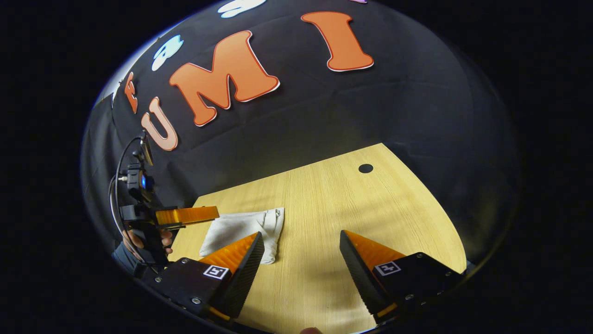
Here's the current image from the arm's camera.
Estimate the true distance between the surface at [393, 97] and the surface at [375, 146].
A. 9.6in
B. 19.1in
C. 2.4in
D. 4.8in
A

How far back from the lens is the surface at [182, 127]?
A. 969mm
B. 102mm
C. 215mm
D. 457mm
D

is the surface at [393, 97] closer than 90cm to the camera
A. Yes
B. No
A

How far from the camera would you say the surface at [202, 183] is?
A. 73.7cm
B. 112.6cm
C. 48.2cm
A

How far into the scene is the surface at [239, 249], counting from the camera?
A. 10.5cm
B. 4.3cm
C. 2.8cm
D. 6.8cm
A

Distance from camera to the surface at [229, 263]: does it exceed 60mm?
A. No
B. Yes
B

